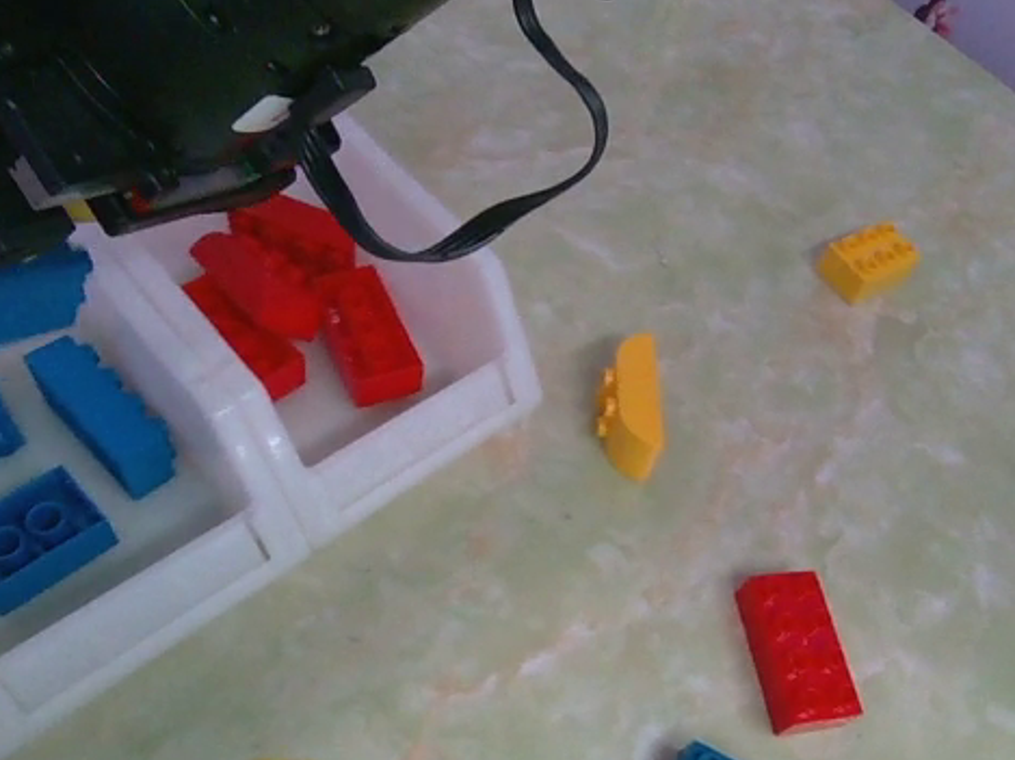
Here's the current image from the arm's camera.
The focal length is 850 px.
(1) Which side of centre, right or left, is the only one the red lego at x=791, y=631 is absent from?
Solution: Left.
(2) Suppose the red lego at x=791, y=631 is pushed on its left side, camera view. Does it slide toward the yellow lego at x=630, y=392?
Solution: No.
